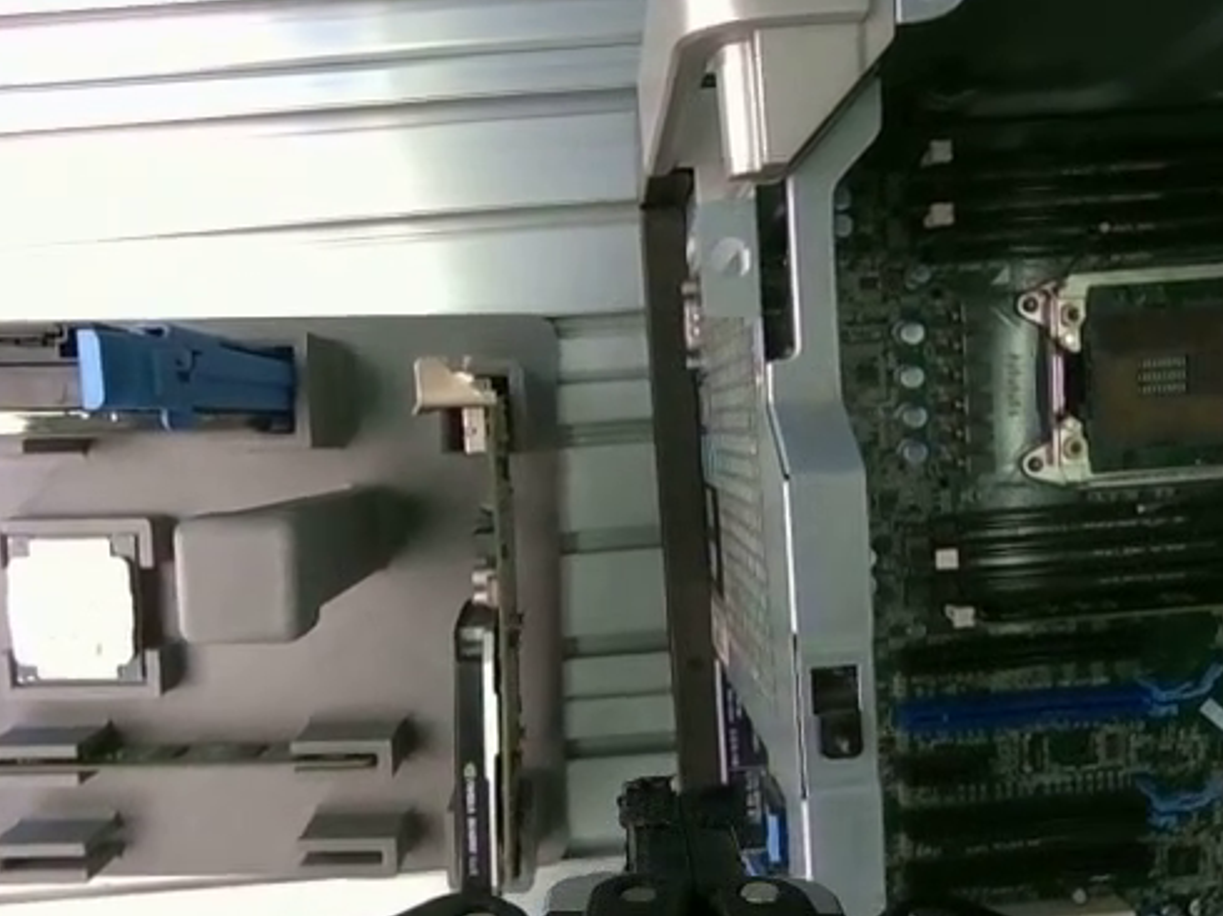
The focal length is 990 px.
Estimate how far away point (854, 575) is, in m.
0.200
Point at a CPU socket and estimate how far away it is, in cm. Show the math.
Location: (1161, 393)
Endpoints: (1152, 270), (1158, 480)
Size in pixels = √((1158 − 1152)² + (480 − 270)²) = 210 px
Actual size ≈ 7.4 cm
Distance from the camera = focal length × actual size ÷ size in pixels = 990 × 7.4 ÷ 210 = 34.9 cm
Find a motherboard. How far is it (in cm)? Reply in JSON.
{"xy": [1134, 330], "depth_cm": 34.3}
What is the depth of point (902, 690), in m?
0.356
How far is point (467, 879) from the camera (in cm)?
30.0
